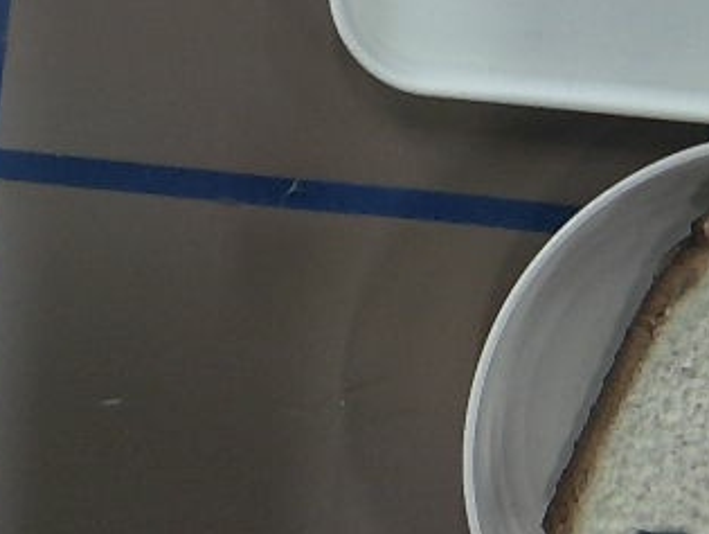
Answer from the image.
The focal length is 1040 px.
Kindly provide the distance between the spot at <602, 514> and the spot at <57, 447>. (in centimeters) Approx. 17 cm
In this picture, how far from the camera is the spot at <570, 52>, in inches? Approx. 14 in
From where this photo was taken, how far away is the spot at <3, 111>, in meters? Approx. 0.32 m
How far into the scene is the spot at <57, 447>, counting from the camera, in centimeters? Approx. 34 cm
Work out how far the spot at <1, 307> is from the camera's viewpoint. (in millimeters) Approx. 326 mm
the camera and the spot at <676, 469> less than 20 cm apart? No
